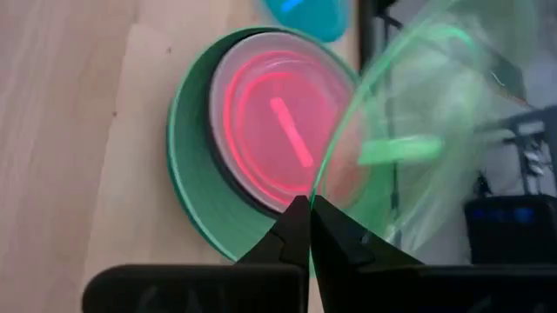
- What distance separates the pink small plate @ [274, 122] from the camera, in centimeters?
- About 27.4 cm from the camera.
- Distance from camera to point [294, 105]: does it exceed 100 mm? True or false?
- True
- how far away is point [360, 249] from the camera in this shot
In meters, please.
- I'd estimate 0.064 m.
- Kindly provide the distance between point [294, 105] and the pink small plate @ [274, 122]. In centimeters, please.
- Roughly 3.1 cm.
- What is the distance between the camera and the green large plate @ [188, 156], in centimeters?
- It's roughly 22.1 cm from the lens.
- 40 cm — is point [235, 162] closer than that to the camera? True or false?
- True
